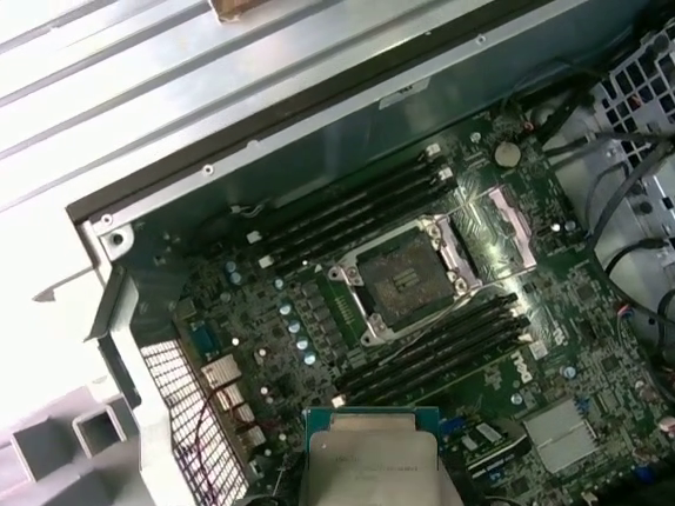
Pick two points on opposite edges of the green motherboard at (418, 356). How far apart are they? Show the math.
True size ≈ 28.4 cm
Edges: (261, 431), (596, 273)
Size in the image = √((596 − 261)² + (431 − 273)²) = 370 px
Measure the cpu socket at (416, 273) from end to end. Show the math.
True size ≈ 9.2 cm
Edges: (358, 303), (465, 249)
Size in the image = √((465 − 358)² + (303 − 249)²) = 120 px
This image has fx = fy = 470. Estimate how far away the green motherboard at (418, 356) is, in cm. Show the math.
Depth = focal length × true size ÷ size in the image = 470 × 28.4 ÷ 370 = 36.1 cm
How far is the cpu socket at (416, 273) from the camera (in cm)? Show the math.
Depth = focal length × true size ÷ size in the image = 470 × 9.2 ÷ 120 = 36.0 cm
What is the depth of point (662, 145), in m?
0.295
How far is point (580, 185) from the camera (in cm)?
37.7
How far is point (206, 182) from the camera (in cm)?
20.7
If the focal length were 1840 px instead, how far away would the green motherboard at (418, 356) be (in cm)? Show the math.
Depth = focal length × true size ÷ size in the image = 1840 × 28.4 ÷ 370 = 141.2 cm
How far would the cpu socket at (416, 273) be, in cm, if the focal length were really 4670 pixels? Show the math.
Depth = focal length × true size ÷ size in the image = 4670 × 9.2 ÷ 120 = 358.0 cm
